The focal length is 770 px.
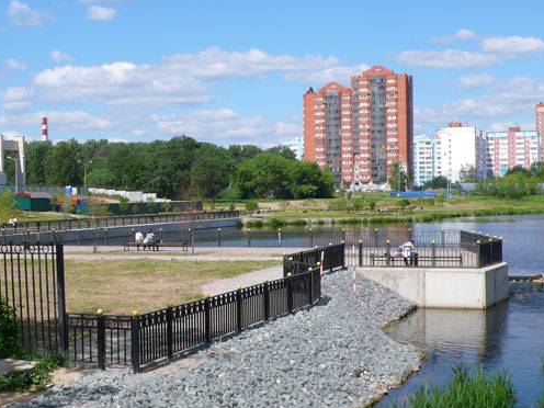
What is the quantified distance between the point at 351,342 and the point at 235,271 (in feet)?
39.6

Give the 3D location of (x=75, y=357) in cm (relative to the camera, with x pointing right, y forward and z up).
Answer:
(-347, 1328, -270)

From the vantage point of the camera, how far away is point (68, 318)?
13.9m

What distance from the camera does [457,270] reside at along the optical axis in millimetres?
28111

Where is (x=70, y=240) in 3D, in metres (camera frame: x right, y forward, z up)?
(-15.58, 58.74, -2.84)

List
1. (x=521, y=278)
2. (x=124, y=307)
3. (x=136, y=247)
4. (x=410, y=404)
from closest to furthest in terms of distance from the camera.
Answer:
1. (x=410, y=404)
2. (x=124, y=307)
3. (x=521, y=278)
4. (x=136, y=247)

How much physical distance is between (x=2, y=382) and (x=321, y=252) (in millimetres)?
16532

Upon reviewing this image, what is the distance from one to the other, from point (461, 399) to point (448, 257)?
18.7 meters

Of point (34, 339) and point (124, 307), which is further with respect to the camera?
point (124, 307)

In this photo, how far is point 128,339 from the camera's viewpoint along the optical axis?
17044 millimetres

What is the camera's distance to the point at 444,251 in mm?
32536

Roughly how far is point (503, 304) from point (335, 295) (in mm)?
8227

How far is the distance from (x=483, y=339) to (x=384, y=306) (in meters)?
4.19

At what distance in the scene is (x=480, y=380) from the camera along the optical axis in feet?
42.0

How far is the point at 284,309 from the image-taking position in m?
20.1

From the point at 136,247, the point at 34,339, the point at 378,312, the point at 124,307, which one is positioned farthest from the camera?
the point at 136,247

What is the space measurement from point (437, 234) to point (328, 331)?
39.3 meters

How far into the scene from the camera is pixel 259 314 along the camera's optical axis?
727 inches

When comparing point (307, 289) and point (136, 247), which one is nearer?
point (307, 289)

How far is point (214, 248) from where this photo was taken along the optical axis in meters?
41.6

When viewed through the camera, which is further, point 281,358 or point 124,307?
point 124,307

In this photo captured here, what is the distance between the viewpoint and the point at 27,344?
14782 millimetres

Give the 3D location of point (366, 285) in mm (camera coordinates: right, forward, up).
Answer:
(3346, 27410, -2905)
